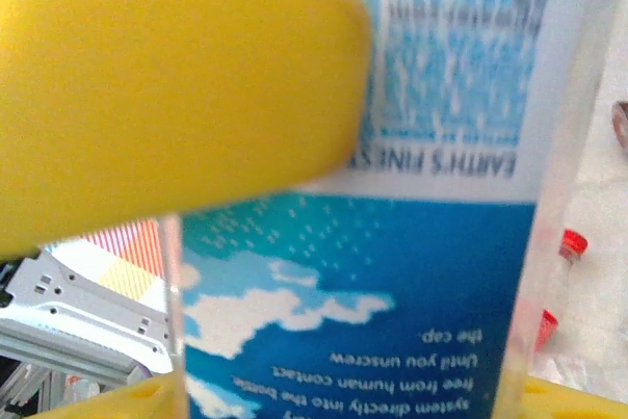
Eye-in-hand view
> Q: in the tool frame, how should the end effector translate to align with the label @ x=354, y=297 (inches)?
right 0.1 inches and up 1.7 inches
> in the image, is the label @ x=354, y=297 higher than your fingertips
yes
